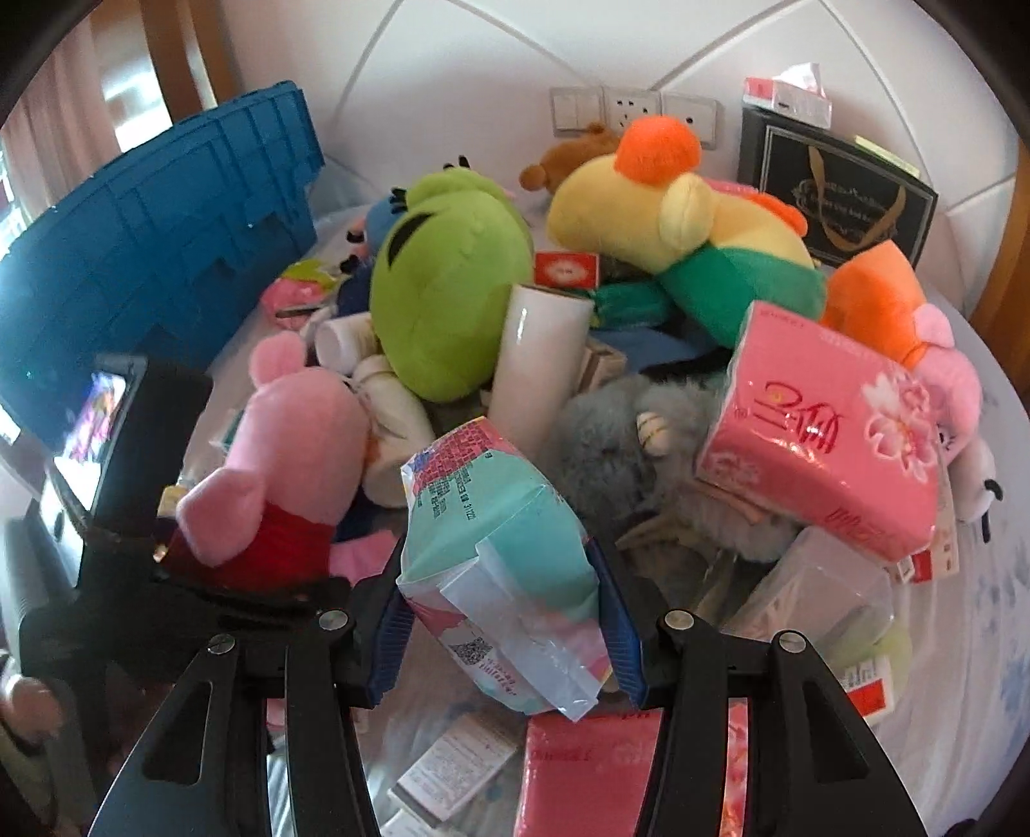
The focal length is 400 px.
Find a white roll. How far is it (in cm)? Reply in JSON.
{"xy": [541, 361], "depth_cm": 20.1}
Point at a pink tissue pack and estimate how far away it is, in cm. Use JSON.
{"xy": [824, 438], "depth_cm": 11.3}
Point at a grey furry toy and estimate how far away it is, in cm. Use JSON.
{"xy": [618, 445], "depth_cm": 16.7}
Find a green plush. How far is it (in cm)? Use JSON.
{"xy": [445, 297], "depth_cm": 19.3}
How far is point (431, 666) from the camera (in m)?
0.183
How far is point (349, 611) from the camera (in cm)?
7.6
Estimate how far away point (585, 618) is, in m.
0.096
